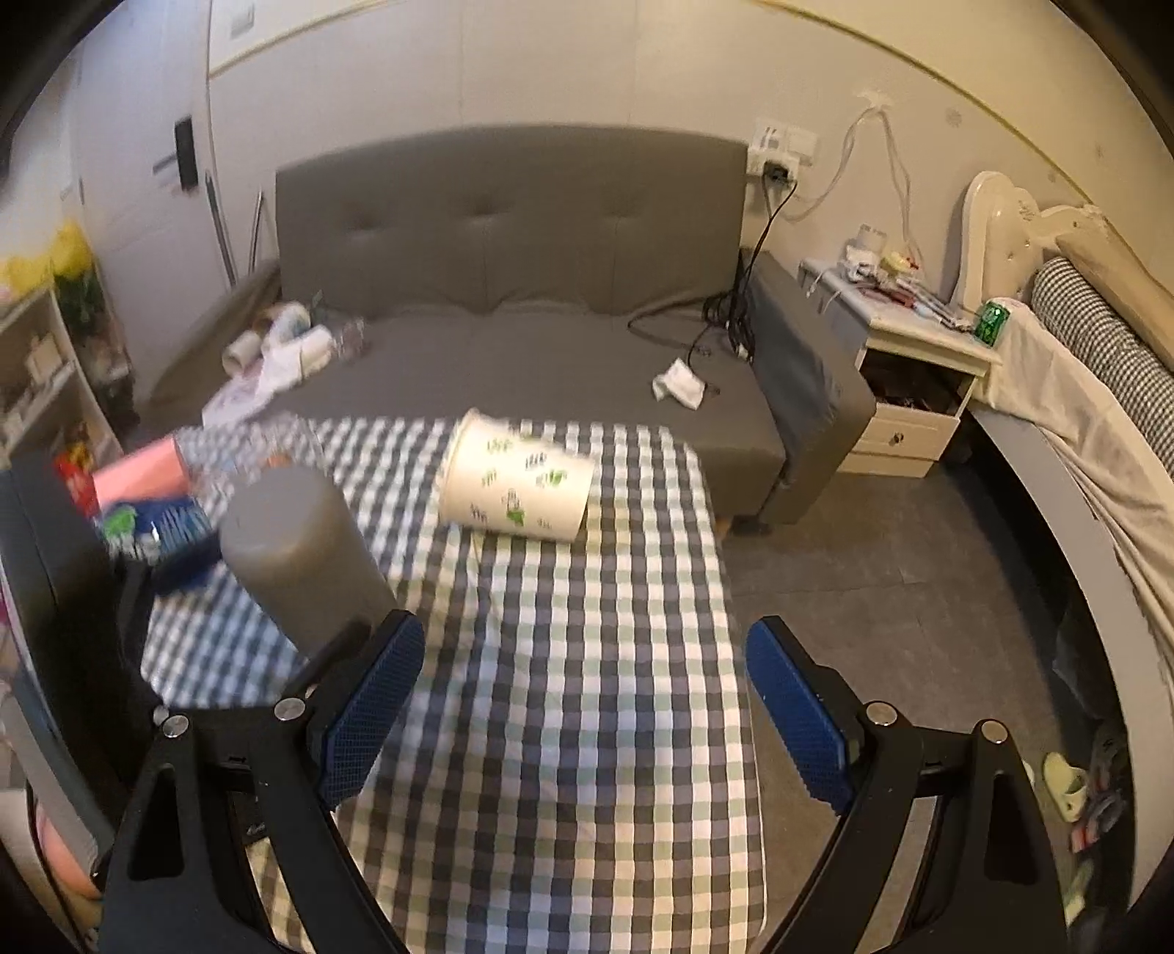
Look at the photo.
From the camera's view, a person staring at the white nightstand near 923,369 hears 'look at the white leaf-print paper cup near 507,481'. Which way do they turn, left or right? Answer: Left
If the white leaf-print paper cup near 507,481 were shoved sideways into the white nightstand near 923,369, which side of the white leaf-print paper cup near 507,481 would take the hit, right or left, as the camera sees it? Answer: Right
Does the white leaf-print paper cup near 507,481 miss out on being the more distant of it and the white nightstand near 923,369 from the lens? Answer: Yes
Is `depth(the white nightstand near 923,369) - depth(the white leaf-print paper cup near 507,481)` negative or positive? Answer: Positive
